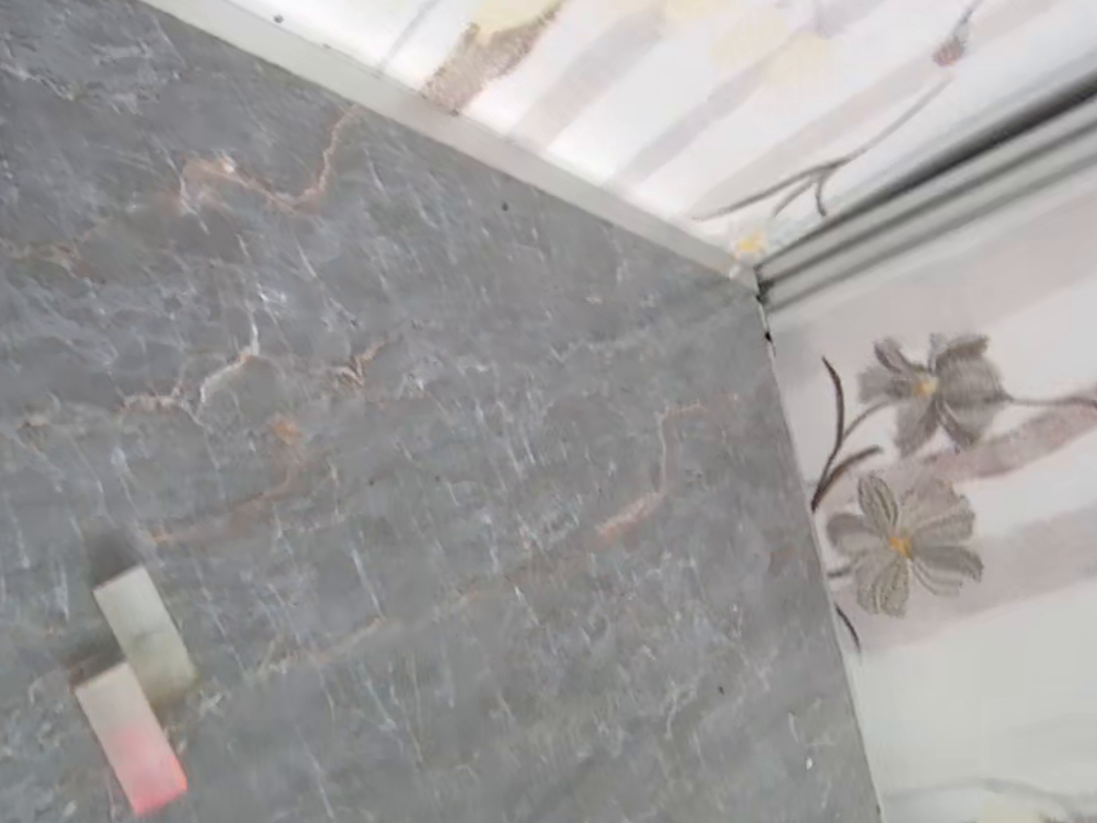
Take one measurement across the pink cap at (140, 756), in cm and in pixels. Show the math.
Physical size ~ 3.7 cm
Endpoints: (99, 673), (165, 805)
Size in the image = sqrt((165 - 99)**2 + (805 - 673)**2) = 148 px
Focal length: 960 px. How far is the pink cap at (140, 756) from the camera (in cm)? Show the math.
Distance from the camera = focal length * physical size / size in the image = 960 * 3.7 / 148 = 24.0 cm
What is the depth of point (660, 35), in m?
0.485
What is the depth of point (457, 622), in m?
0.371
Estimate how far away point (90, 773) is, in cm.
25.0
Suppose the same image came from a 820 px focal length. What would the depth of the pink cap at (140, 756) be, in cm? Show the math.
Distance from the camera = focal length * physical size / size in the image = 820 * 3.7 / 148 = 20.5 cm
